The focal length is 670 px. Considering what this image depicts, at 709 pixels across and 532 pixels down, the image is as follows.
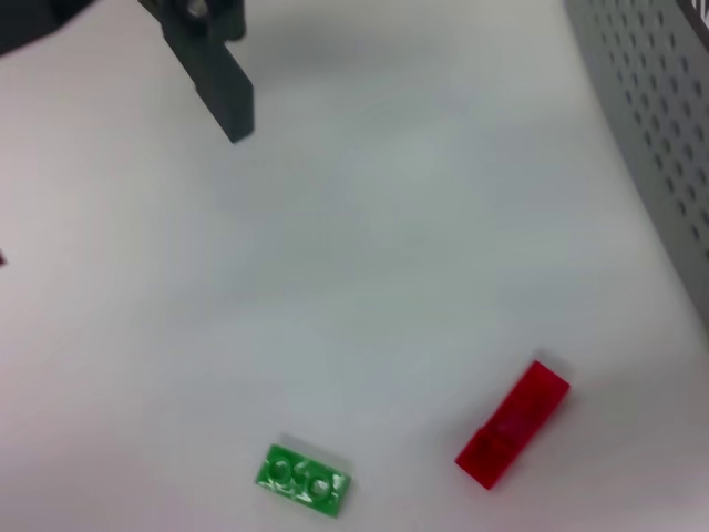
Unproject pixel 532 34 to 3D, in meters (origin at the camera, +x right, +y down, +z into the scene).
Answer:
(0.082, -0.112, 0.323)

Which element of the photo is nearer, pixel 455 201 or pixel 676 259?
pixel 676 259

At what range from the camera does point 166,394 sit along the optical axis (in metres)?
0.270

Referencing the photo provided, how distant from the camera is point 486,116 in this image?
1.007 feet

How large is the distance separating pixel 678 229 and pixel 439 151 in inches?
4.22

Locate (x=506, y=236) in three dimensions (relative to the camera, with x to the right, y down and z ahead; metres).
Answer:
(0.061, -0.014, 0.281)

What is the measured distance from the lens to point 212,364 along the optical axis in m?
0.273

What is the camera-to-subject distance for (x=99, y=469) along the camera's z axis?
0.261 meters

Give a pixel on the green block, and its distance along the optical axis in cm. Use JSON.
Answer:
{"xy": [305, 482], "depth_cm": 24.5}

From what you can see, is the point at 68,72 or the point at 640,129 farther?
the point at 68,72

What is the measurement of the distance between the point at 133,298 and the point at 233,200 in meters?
0.061

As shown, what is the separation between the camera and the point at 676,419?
0.243 metres

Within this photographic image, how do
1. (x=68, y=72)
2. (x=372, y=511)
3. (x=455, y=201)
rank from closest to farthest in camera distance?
1. (x=372, y=511)
2. (x=455, y=201)
3. (x=68, y=72)

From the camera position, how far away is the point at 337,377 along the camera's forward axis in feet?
0.868

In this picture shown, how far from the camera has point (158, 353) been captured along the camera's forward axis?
27.9cm

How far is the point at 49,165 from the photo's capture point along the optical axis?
0.329 meters

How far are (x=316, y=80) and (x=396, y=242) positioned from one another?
0.098 m

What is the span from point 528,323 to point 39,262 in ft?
0.709
